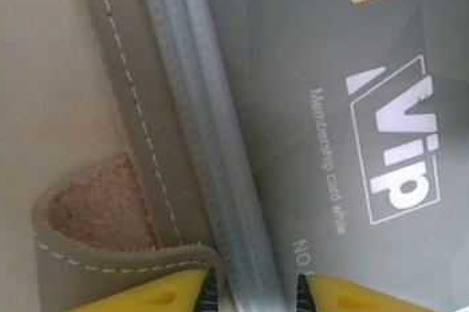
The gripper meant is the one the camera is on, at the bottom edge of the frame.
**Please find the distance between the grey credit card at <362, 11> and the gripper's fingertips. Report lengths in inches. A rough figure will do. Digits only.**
2

